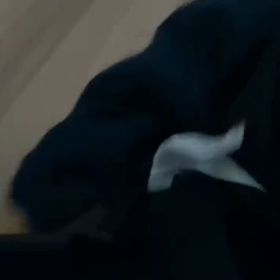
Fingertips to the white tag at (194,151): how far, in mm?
About 17 millimeters

